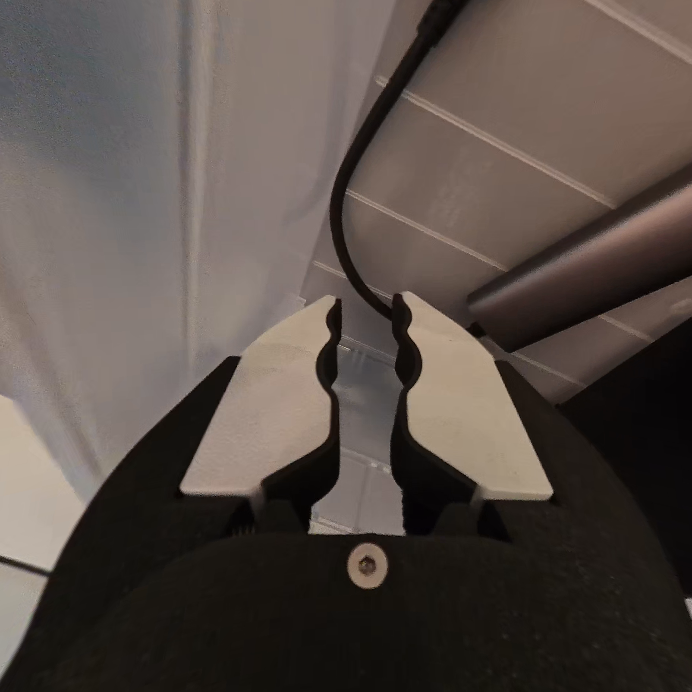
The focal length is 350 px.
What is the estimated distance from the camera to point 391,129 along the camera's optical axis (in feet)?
0.335

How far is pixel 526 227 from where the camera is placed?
0.366 ft

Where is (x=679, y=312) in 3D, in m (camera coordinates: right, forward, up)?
(0.121, 0.116, 0.012)

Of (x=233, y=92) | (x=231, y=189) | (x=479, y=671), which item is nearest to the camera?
(x=479, y=671)

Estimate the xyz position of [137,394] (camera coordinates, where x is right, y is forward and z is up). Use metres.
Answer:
(-0.155, 0.279, -0.035)

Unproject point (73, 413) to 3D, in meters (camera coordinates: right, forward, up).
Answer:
(-0.241, 0.337, -0.058)

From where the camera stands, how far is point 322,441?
0.073 metres

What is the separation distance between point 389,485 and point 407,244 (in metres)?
0.203

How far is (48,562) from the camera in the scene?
1.999 m

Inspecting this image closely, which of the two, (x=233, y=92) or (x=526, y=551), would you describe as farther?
(x=233, y=92)

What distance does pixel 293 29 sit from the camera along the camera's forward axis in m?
0.092

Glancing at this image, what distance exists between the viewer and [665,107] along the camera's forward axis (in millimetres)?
80

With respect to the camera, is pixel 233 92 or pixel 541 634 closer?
pixel 541 634

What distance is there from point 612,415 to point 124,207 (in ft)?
0.708

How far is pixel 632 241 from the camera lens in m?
0.093

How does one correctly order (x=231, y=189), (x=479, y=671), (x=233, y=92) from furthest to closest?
1. (x=231, y=189)
2. (x=233, y=92)
3. (x=479, y=671)

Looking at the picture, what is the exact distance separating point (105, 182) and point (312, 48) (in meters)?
0.104

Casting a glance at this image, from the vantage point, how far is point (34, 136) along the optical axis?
0.140m

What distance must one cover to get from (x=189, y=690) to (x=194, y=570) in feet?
0.041

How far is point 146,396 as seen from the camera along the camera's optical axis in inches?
10.91

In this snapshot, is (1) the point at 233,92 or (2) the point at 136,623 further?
(1) the point at 233,92

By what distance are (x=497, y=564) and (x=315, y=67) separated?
126mm

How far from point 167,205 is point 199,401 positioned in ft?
0.336
